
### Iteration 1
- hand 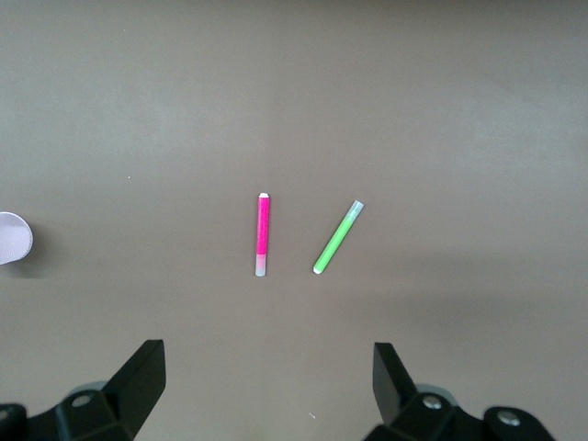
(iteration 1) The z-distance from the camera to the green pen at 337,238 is 561 millimeters.

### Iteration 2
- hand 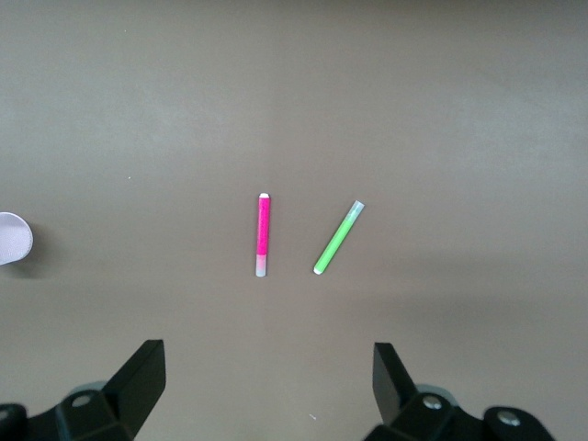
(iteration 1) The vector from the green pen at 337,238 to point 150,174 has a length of 314 millimeters.
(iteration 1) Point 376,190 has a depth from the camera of 559 millimeters.

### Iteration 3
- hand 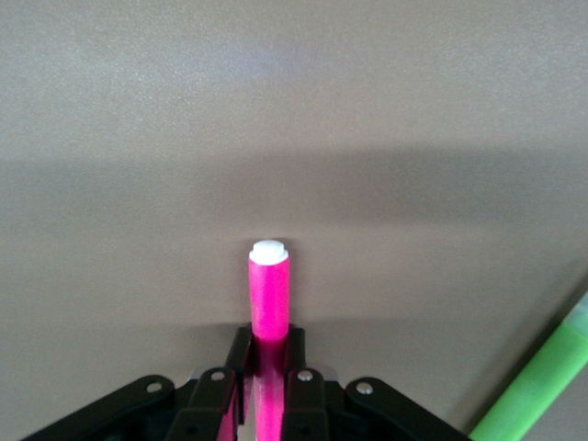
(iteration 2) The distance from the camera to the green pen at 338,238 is 559 millimeters.
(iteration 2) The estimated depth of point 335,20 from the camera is 527 millimeters.
